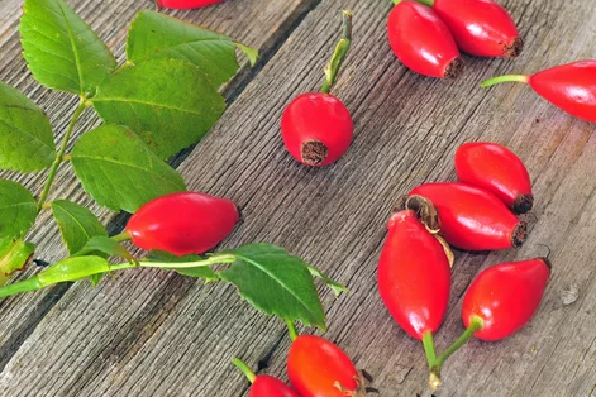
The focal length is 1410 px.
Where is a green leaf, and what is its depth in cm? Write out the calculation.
Location: (161, 103)
Edge pixels: (98, 92), (222, 113)
Size in the image = √((222 - 98)² + (113 - 92)²) = 126 px
Physical size ≈ 2.2 cm
Depth = focal length × physical size / size in the image = 1410 × 2.2 / 126 = 24.6 cm
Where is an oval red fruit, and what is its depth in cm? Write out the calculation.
Location: (414, 274)
Edge pixels: (404, 211), (422, 338)
Size in the image = √((422 - 404)² + (338 - 211)²) = 128 px
Physical size ≈ 2.2 cm
Depth = focal length × physical size / size in the image = 1410 × 2.2 / 128 = 24.2 cm
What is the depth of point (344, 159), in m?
0.267
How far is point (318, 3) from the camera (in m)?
0.293
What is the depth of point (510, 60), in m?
0.280
